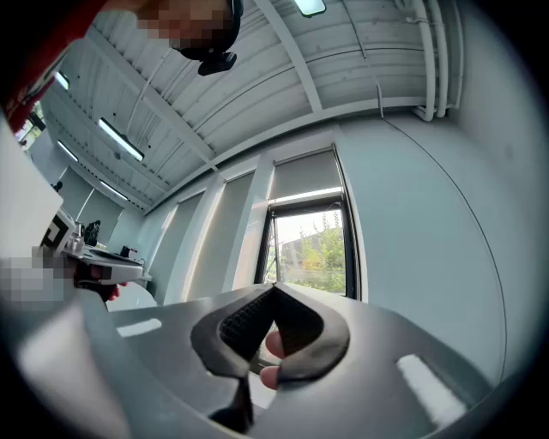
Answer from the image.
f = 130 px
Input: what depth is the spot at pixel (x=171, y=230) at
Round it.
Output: Roughly 2.31 meters.
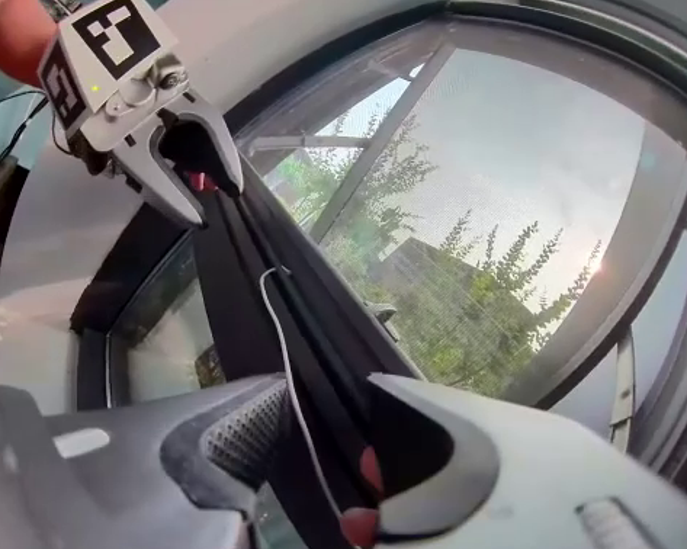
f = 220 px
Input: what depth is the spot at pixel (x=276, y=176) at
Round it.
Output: Roughly 0.49 meters.
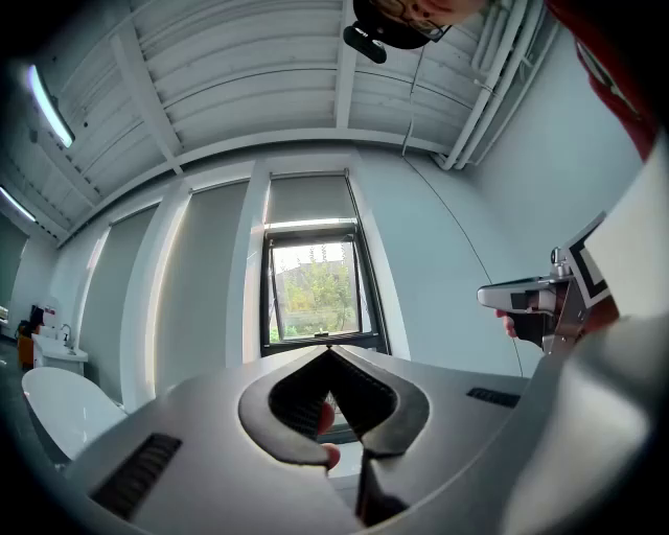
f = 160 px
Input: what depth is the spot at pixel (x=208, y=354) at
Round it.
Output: Roughly 0.74 meters.
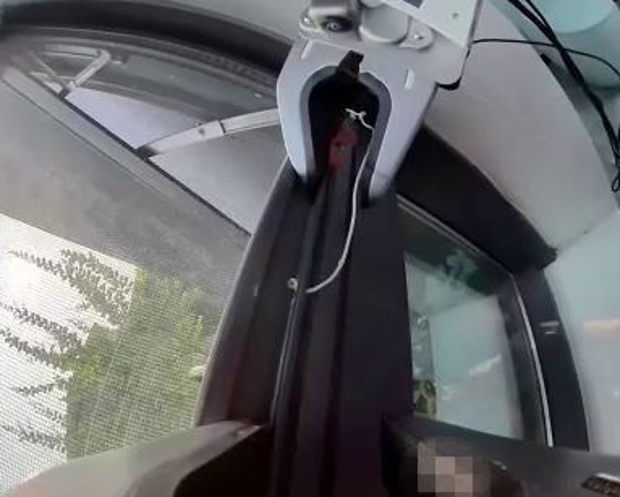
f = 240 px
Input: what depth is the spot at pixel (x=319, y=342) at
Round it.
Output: Roughly 0.11 meters.
